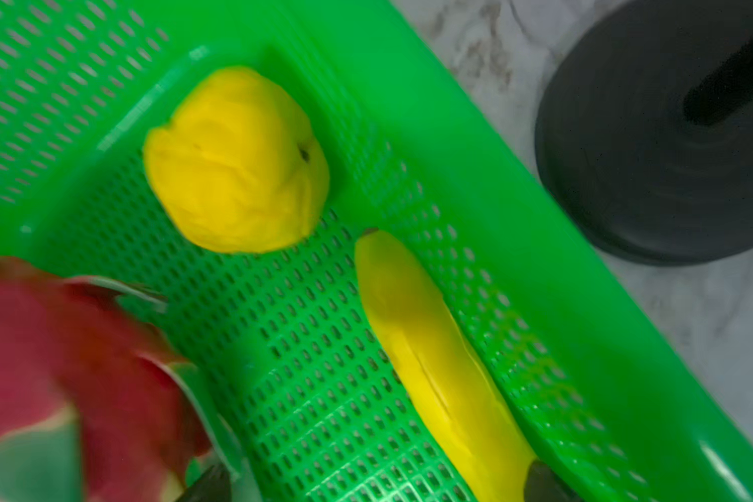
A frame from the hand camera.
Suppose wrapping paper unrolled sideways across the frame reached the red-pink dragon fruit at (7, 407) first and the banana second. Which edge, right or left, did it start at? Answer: Left.
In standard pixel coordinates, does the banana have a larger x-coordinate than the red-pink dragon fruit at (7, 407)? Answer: Yes.
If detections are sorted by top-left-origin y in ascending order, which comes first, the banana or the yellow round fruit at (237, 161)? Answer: The yellow round fruit.
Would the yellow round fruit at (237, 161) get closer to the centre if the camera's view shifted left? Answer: Yes.
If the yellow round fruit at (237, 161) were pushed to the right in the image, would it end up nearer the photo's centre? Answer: Yes.
